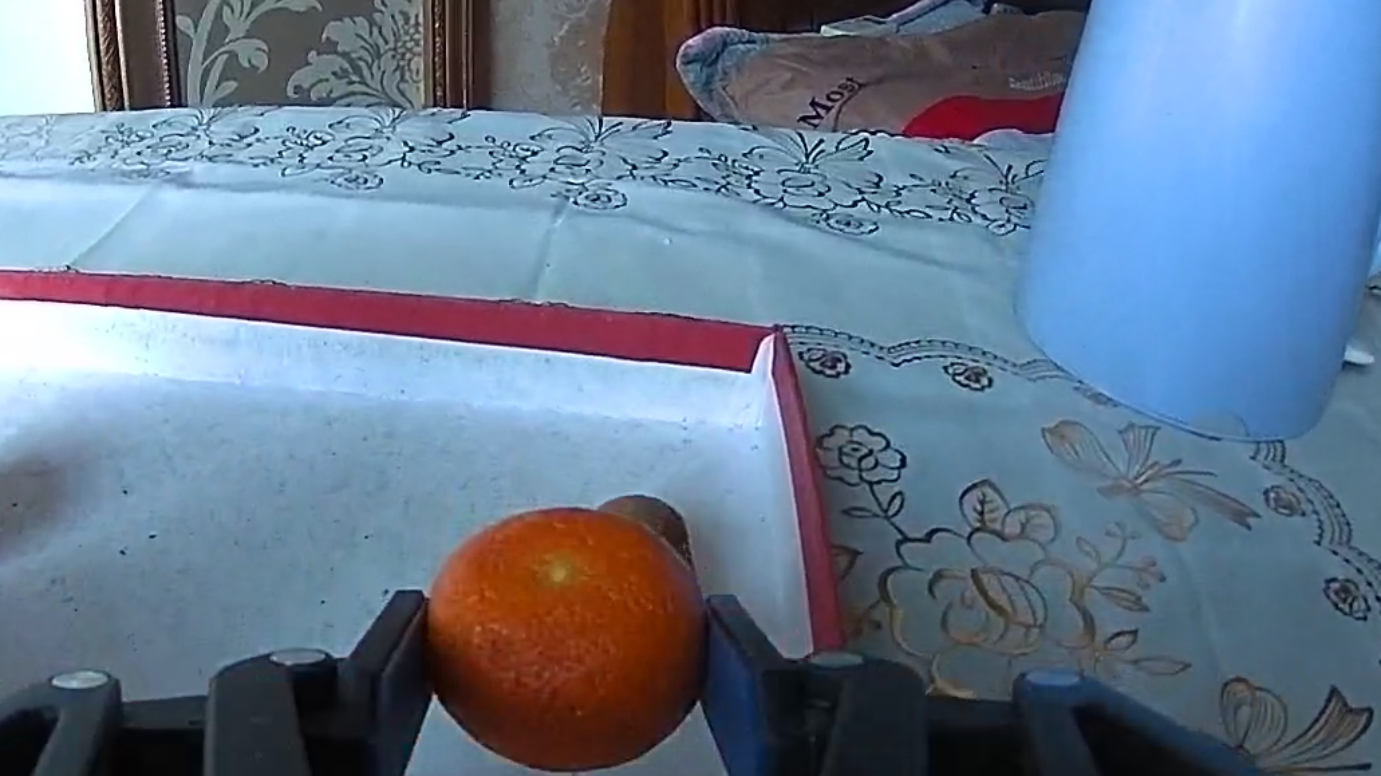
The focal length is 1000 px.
For the orange at pixel [567, 619], the width is 4 centimeters.
Given the pale blue kettle at pixel [1214, 220] and the orange at pixel [567, 619], the farther one from the lens is the pale blue kettle.
The distance between the lens and the tray at pixel [202, 473] is 27 centimeters.
